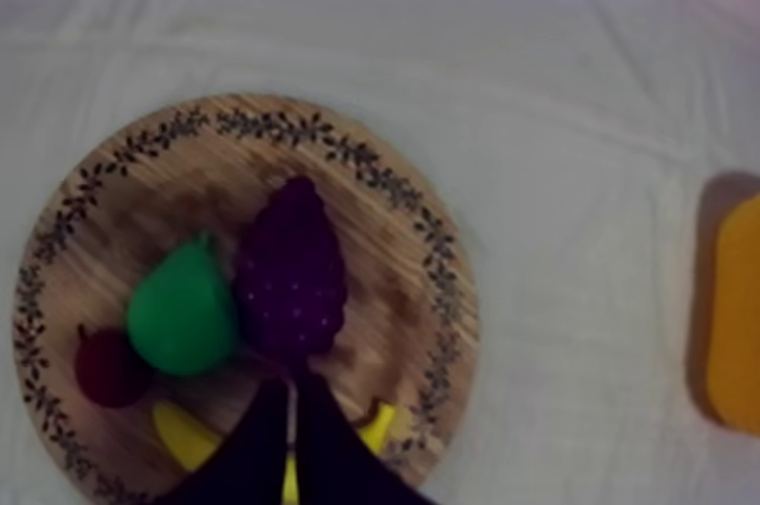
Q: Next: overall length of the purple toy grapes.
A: 9.8 centimetres
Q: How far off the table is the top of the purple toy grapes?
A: 5.2 centimetres
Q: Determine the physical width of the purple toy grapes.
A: 6.2 centimetres
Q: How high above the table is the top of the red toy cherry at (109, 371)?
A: 4.1 centimetres
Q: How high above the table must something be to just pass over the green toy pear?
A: 5.3 centimetres
